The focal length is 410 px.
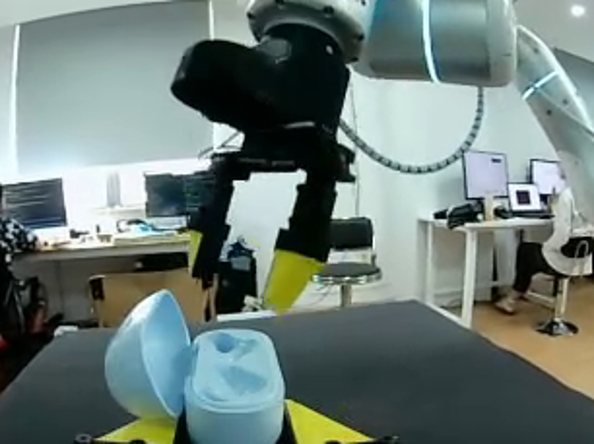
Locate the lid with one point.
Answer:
(146, 355)

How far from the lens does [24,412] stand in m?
0.348

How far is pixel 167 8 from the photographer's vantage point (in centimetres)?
269.9

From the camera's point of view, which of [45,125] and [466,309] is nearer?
[466,309]

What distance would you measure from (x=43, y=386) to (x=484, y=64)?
0.605 metres

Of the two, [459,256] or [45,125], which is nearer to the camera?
[45,125]

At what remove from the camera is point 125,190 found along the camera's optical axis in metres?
2.677

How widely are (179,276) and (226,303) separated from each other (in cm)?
107.0

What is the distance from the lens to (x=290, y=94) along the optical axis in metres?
0.254

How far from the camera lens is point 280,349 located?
0.564 meters

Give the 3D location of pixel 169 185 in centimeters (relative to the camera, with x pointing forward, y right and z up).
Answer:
(258.5, -82.6, 24.9)

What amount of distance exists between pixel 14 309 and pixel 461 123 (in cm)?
331.6

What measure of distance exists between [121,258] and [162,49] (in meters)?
1.552

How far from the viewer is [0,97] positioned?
2436mm

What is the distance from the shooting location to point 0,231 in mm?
1743

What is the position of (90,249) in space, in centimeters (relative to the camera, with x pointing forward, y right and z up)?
(200.7, -111.1, -13.8)

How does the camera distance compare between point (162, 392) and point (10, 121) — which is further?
point (10, 121)

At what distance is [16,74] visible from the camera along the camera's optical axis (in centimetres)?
246.0
